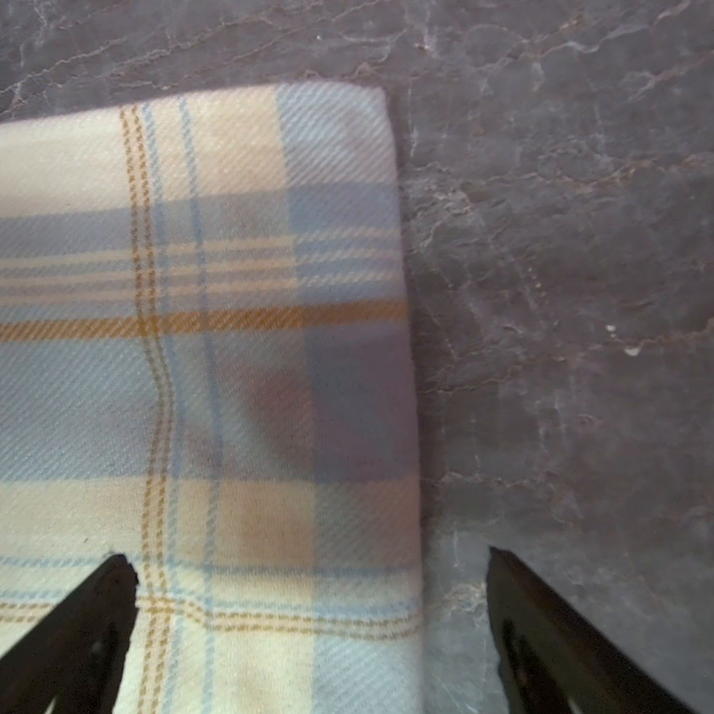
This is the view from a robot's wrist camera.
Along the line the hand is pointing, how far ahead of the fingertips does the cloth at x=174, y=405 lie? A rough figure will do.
6cm from the fingertips.
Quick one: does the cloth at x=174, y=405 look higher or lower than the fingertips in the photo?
In the photo, the cloth at x=174, y=405 appears higher than the fingertips.
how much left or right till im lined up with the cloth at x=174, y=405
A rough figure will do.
Looks like 5cm to the left.
